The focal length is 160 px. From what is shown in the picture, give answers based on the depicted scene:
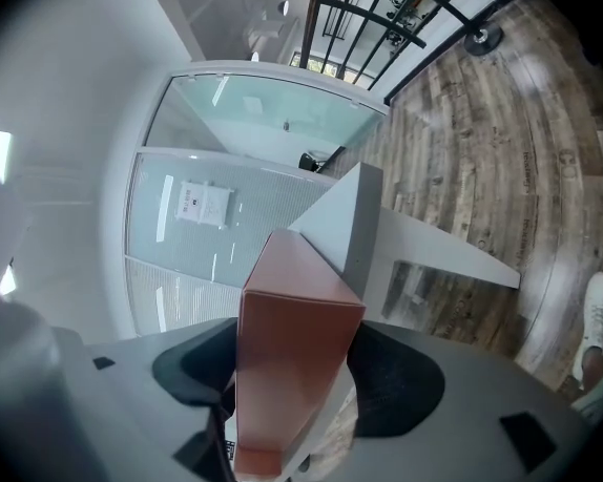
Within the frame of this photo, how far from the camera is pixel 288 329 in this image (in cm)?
6.9

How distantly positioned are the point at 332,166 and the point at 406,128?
197.8 cm

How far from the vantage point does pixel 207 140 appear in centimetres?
259.7

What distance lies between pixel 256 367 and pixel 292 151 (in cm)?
322.2

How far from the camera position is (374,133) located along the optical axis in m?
1.509

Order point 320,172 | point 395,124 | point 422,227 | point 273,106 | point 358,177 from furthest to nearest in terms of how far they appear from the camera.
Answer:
1. point 320,172
2. point 273,106
3. point 395,124
4. point 422,227
5. point 358,177

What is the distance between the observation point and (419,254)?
0.162 meters

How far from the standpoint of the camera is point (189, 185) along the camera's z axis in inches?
45.32

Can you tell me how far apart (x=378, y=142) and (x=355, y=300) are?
1.868m

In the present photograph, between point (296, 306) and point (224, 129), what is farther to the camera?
point (224, 129)

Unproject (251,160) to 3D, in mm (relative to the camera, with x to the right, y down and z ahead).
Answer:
(-407, -674, 1192)

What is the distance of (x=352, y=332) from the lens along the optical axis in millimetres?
73

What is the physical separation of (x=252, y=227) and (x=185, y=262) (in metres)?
0.733

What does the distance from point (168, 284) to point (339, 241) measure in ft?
5.934

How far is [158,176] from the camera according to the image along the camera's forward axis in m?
1.092

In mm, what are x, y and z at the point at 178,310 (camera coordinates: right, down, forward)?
(-1286, 732, 1308)

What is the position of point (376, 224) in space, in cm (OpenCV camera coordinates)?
(6.3, -1.4, 12.6)

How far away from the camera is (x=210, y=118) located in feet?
5.984

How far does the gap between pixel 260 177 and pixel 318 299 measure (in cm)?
135.6

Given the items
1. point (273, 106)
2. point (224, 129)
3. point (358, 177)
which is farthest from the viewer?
point (224, 129)

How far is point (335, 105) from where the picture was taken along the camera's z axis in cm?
137.1

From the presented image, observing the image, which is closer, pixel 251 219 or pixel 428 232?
pixel 428 232

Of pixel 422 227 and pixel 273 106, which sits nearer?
pixel 422 227
